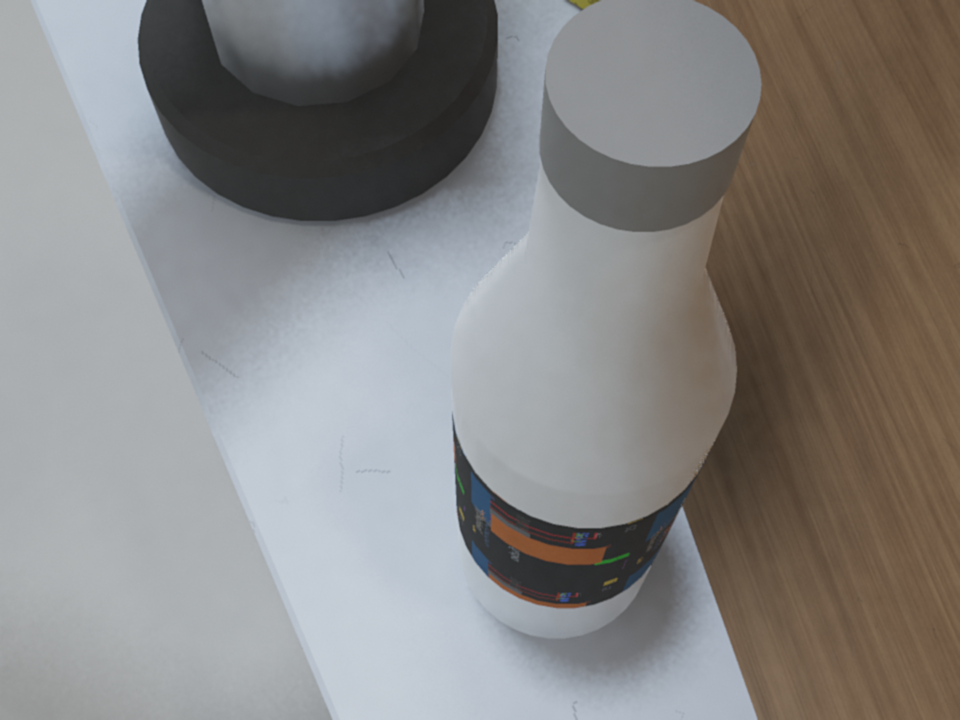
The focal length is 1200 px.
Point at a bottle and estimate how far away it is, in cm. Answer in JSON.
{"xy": [602, 320], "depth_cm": 20.1}
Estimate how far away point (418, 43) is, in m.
0.415
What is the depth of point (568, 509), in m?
0.249
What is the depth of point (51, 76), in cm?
137.0
